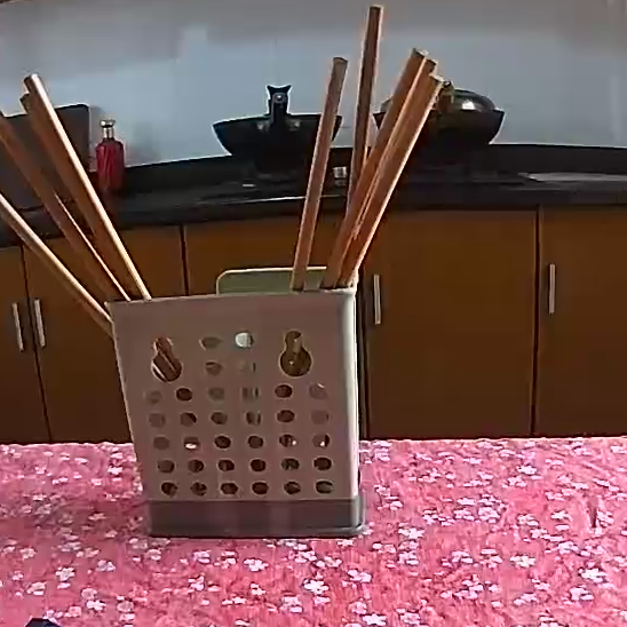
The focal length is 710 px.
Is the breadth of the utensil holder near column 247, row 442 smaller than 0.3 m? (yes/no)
Yes
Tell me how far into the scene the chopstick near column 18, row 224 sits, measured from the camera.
33.2 cm
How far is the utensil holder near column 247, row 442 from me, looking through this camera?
38.6 cm
